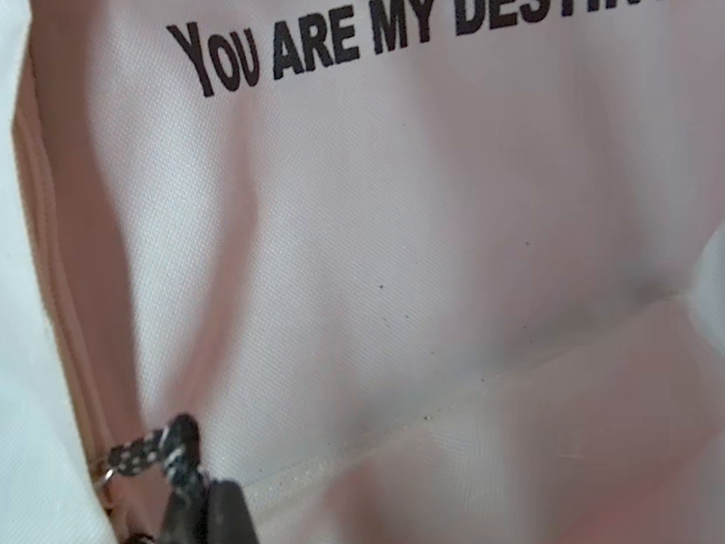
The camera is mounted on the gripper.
The distance between the camera and the student bag located at <430, 218> comes out to 19.7cm.
The nearer to the camera, of point <209, 59> and point <503, 39>, is point <209, 59>.
Measured from the camera, point <408, 217> is 19.3cm away.
Point <666, 208> is at a depth of 24.2cm.
From the lens, point <306, 17> is about 16.7cm away.
The camera is separated from point <719, 312> by 25.5cm.
